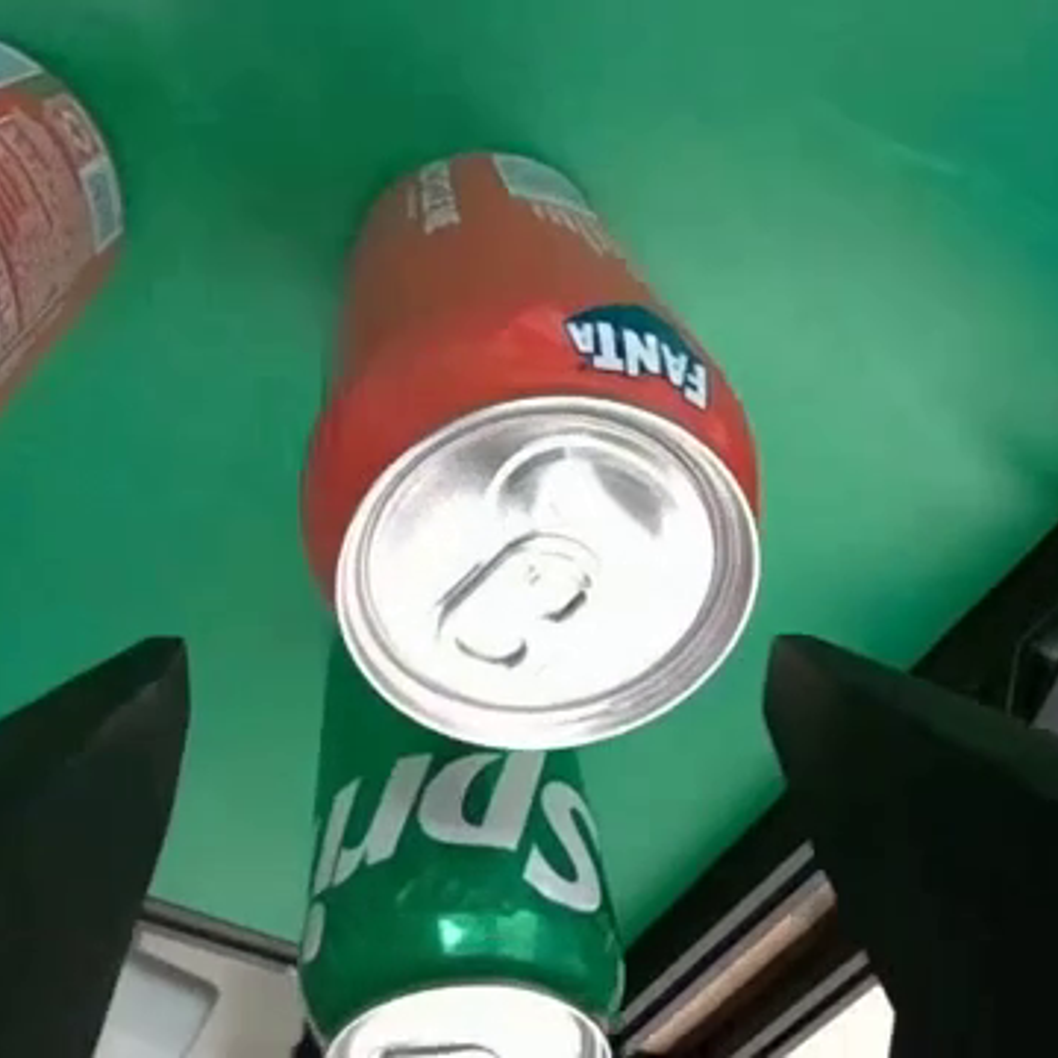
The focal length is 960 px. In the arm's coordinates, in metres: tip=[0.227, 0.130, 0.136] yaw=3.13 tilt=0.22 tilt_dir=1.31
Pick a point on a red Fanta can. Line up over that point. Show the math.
Red Fanta can: at (524, 468)
Going straight down, the gripper lands at: (498, 602)
Error right in the picture ≈ 0.003 m
Error up in the picture ≈ 0.019 m
Picture right, in the arm's axes = (cos(yaw), sin(yaw)) = (cos(3.13), sin(3.13)) = (-1.000, 0.012)
Picture up, in the arm's axes = (-sin(yaw), cos(yaw)) = (-0.012, -1.000)
Move = error right × picture right + error up × picture up = 0.003 × (-1.000, 0.012) + 0.019 × (-0.012, -1.000) = (-0.003, -0.019) m
Goal = tip + move = (0.227, 0.130) + (-0.003, -0.019) = (0.224, 0.111) m
Distance to move = √((-0.003)² + (-0.019)²) = 0.019 m
Lined up to begin with (within 0.02 m)? 0.019 < 0.02, so yes
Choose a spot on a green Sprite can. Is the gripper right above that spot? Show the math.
Green Sprite can: at (459, 853)
Going straight down, the gripper lands at: (498, 602)
Error right in the picture ≈ -0.002 m
Error up in the picture ≈ -0.078 m
Picture right, in the arm's axes = (cos(yaw), sin(yaw)) = (cos(3.13), sin(3.13)) = (-1.000, 0.012)
Picture up, in the arm's axes = (-sin(yaw), cos(yaw)) = (-0.012, -1.000)
Move = error right × picture right + error up × picture up = -0.002 × (-1.000, 0.012) + (-0.078) × (-0.012, -1.000) = (0.003, 0.078) m
Goal = tip + move = (0.227, 0.130) + (0.003, 0.078) = (0.230, 0.208) m
Distance to move = √(0.003² + 0.078²) = 0.078 m
Lined up (within 0.02 m)? 0.078 ≥ 0.02, so no
